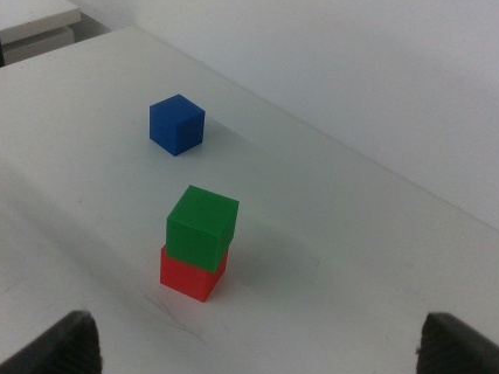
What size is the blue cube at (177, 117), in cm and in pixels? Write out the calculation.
Real size ≈ 7.8 cm
Opposite edges: (177, 95), (177, 154)
Apparent size = 154 - 95 = 59 px
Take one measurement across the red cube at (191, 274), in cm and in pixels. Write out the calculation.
Real size ≈ 6.0 cm
Opposite edges: (160, 272), (220, 276)
Apparent size = √((220 - 160)² + (276 - 272)²) = 60 px
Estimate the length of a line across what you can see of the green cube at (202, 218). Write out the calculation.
Real size ≈ 6.9 cm
Opposite edges: (187, 264), (211, 193)
Apparent size = √((211 - 187)² + (264 - 193)²) = 75 px
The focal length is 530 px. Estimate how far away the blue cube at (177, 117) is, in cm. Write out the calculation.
Distance from the camera = focal length · real size / apparent size = 530 · 7.8 / 59 = 70.1 cm
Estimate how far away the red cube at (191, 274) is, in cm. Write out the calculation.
Distance from the camera = focal length · real size / apparent size = 530 · 6.0 / 60 = 53.0 cm
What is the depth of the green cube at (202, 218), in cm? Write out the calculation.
Distance from the camera = focal length · real size / apparent size = 530 · 6.9 / 75 = 48.8 cm
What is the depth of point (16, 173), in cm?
62.1
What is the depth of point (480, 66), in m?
0.58
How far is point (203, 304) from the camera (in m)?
0.52
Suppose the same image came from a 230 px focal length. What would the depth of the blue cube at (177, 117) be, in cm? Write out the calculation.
Distance from the camera = focal length · real size / apparent size = 230 · 7.8 / 59 = 30.4 cm
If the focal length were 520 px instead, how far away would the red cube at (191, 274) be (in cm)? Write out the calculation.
Distance from the camera = focal length · real size / apparent size = 520 · 6.0 / 60 = 52.0 cm
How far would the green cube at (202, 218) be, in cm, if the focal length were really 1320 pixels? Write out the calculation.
Distance from the camera = focal length · real size / apparent size = 1320 · 6.9 / 75 = 121.4 cm
